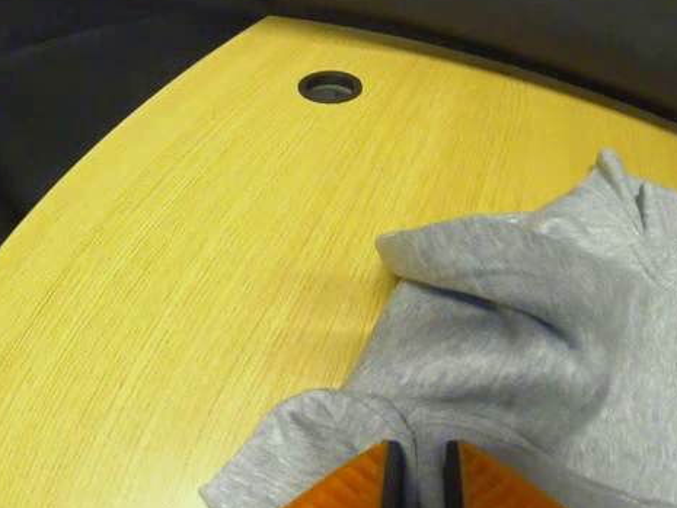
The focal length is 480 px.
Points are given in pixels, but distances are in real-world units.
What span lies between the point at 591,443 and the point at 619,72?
0.39 meters

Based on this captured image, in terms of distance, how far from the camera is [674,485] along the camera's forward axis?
163 millimetres

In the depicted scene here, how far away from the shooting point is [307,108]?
377 millimetres

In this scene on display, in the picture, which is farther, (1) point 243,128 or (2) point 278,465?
(1) point 243,128

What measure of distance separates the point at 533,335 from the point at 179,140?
0.31 metres

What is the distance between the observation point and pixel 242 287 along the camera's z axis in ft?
0.87

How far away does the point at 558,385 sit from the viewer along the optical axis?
154 mm

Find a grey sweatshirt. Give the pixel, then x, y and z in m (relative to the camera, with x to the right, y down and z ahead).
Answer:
[634,361], at (0.155, 0.067, 0.206)

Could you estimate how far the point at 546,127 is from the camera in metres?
0.37

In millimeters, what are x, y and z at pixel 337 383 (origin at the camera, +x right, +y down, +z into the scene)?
(-2, 73, 226)

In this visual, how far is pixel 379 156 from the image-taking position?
0.34m

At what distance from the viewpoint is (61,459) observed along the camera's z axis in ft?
0.64

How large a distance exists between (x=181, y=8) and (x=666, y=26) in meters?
0.46

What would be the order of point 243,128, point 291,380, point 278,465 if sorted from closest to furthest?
point 278,465, point 291,380, point 243,128

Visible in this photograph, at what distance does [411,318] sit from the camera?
0.619ft

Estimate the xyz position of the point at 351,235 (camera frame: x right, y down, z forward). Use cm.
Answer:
(0.8, -1.3, 29.2)

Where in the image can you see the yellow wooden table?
(137, 275)

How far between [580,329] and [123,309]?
0.793ft

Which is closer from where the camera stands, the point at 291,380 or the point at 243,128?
the point at 291,380
